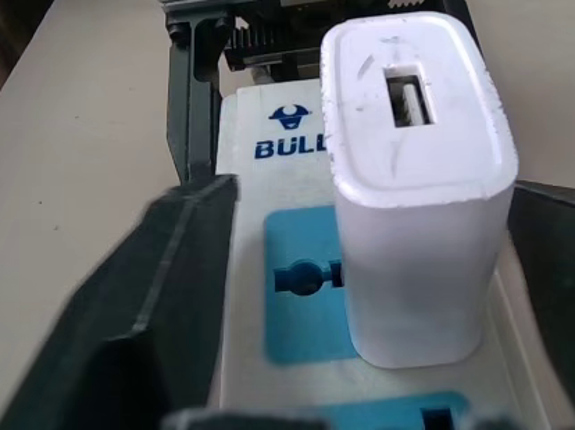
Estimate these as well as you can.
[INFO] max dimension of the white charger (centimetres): 6.3
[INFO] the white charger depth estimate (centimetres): 7.7
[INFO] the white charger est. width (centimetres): 2.5
